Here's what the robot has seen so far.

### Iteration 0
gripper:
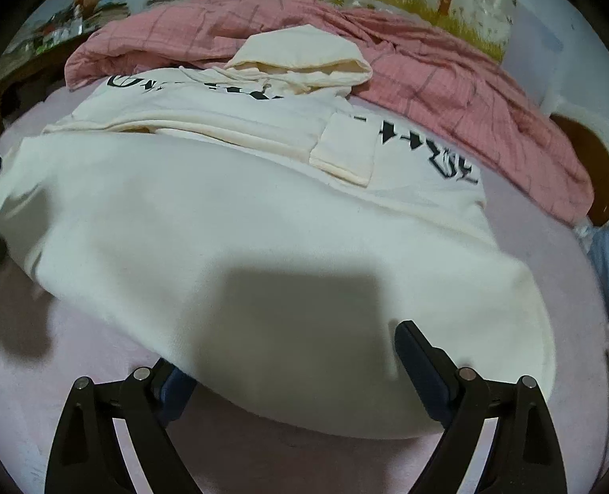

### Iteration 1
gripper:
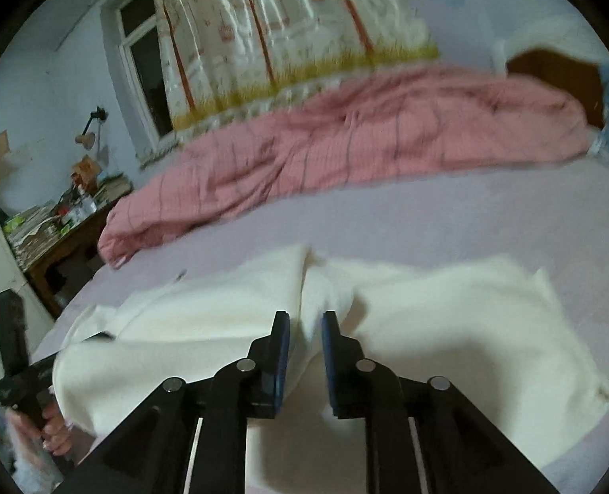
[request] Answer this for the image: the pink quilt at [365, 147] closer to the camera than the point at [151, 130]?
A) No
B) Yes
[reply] B
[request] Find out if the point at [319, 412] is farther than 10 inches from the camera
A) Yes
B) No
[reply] B
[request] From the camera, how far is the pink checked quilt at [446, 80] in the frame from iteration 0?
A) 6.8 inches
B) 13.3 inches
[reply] B
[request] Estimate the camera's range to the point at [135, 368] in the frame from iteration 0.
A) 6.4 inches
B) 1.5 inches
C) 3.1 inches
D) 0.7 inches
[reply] C
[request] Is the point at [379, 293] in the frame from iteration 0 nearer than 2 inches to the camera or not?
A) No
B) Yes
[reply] A
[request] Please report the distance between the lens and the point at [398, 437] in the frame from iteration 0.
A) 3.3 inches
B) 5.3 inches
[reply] A
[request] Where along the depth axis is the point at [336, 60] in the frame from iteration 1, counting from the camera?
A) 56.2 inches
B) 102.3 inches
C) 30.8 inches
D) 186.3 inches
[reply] C
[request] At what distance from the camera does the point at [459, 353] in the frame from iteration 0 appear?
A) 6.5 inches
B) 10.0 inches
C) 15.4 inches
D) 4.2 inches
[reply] D
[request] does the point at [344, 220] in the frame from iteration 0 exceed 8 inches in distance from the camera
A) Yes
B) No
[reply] B
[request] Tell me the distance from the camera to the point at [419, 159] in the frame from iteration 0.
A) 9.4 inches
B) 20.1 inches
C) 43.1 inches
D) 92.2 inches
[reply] A
